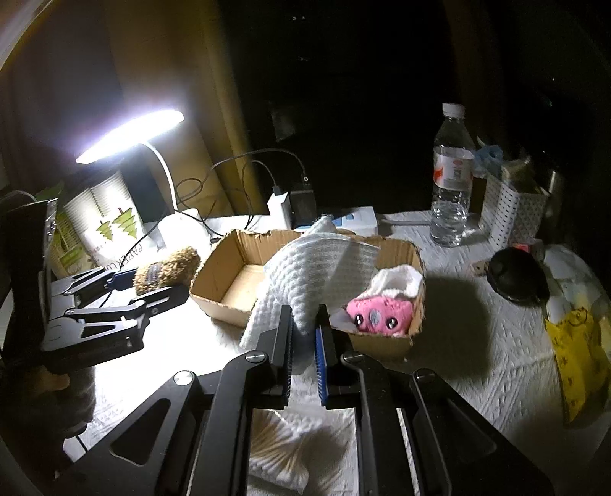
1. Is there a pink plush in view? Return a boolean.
true
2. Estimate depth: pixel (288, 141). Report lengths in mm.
566 millimeters
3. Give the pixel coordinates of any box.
(225, 263)
